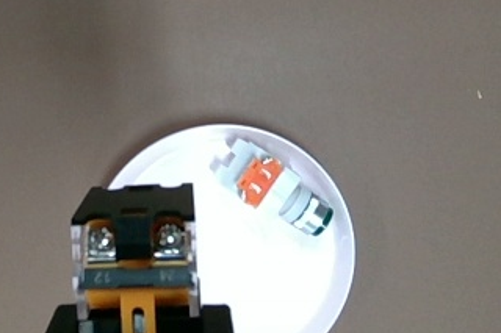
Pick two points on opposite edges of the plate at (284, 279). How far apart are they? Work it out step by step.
Actual size: about 17.3 cm
Opposite edges: (182, 130), (331, 328)
Size in the image = sqrt((331 - 182)^2 + (328 - 130)^2) = 248 px
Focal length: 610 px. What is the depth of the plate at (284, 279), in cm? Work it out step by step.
Depth = focal length * actual size / size in the image = 610 * 17.3 / 248 = 42.6 cm
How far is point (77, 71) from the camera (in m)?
0.42
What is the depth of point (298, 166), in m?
0.42
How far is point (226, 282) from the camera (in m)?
0.43
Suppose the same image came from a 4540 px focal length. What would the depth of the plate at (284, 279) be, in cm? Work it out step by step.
Depth = focal length * actual size / size in the image = 4540 * 17.3 / 248 = 316.7 cm
